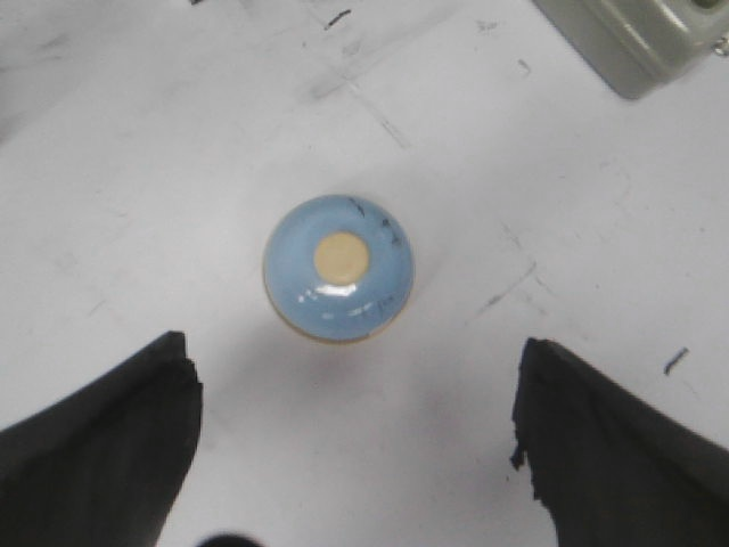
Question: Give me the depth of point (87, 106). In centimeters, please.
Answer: 24.1 centimeters

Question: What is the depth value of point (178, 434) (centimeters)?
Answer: 10.3 centimeters

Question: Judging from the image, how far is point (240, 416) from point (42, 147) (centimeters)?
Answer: 14.0 centimeters

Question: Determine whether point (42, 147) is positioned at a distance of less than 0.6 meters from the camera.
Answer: Yes

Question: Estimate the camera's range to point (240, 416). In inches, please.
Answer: 8.9 inches

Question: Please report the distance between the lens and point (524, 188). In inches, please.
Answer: 9.8 inches

